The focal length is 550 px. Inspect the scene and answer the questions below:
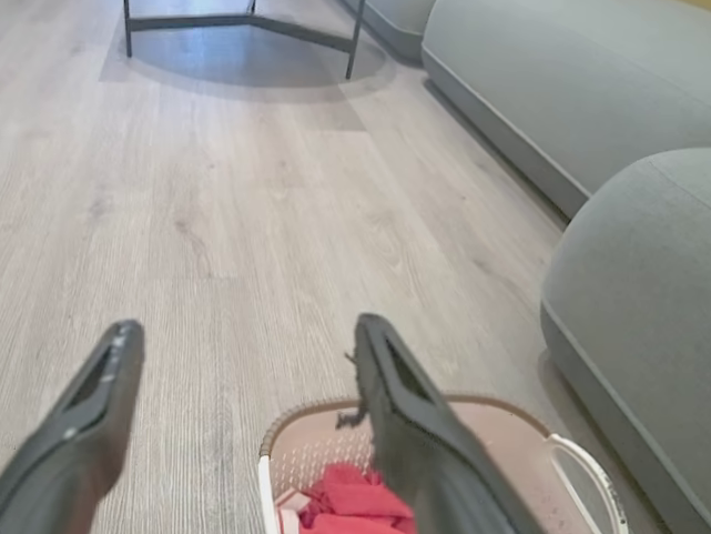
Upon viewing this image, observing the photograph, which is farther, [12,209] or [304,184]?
[304,184]

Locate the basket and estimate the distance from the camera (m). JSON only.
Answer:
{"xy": [592, 503], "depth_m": 0.511}

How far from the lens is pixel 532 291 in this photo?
100.1 cm

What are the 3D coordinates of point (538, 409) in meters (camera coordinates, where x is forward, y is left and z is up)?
(0.789, -0.245, -0.193)

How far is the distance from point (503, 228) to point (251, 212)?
512 millimetres

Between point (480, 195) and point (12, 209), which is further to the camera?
point (480, 195)

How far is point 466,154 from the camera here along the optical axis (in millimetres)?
1429

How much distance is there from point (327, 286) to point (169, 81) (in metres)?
0.976

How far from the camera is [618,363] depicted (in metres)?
0.665

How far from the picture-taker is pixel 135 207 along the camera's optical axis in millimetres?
1001

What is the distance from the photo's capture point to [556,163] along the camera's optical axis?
1.175 m

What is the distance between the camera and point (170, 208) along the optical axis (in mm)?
1016

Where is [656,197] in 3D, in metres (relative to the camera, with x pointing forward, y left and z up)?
(0.654, -0.327, 0.078)

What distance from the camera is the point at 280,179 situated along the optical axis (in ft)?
3.869

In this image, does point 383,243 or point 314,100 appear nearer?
point 383,243

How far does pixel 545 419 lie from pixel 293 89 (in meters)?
1.208

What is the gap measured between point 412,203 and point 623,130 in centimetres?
39.5

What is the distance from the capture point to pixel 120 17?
1974 mm
